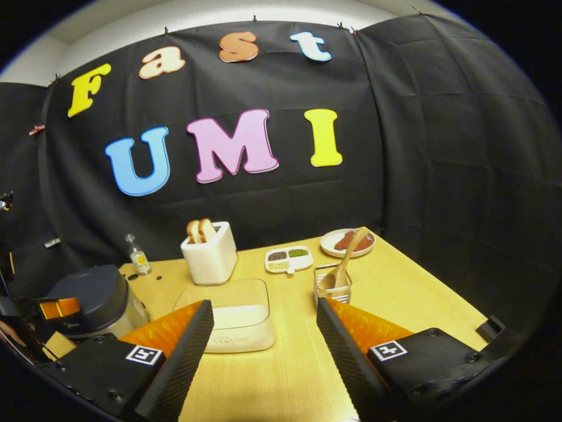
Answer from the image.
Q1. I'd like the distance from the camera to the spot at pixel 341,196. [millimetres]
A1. about 1041mm

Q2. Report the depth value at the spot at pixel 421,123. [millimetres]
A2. about 823mm

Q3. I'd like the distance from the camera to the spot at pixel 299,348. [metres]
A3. about 0.335m

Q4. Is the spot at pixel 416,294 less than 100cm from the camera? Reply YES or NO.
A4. YES

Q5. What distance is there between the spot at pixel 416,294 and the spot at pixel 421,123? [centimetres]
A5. about 93.0cm

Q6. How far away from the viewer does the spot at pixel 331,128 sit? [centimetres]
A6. about 95.4cm

